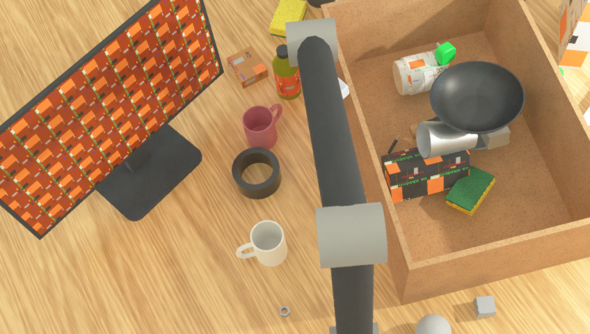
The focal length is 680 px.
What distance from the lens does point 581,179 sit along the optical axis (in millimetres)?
1315

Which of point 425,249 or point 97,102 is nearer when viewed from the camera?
point 97,102

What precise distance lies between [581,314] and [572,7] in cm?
66.9

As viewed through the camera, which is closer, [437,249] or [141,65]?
[141,65]

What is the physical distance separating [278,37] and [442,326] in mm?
804

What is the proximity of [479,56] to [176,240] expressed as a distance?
81.4cm

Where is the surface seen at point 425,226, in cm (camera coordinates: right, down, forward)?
(27.1, 12.4, 142.4)

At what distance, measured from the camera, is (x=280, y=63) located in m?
1.488

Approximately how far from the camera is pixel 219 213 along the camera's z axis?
4.844 feet

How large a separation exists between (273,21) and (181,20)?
395 millimetres

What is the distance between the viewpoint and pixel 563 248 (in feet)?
4.162

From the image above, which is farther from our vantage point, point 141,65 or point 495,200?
point 495,200

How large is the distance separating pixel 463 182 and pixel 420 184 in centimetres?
9.0

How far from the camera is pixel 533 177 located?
145.6cm

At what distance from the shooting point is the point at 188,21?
4.362 feet

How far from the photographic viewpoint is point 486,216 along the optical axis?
142.4 cm

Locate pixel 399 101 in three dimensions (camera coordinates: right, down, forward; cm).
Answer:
(24.0, -15.0, 156.7)

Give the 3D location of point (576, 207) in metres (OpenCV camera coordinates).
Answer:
(0.563, 0.081, 1.370)

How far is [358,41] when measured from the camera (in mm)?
1559

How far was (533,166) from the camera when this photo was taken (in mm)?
1467

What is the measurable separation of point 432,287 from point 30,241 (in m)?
0.855
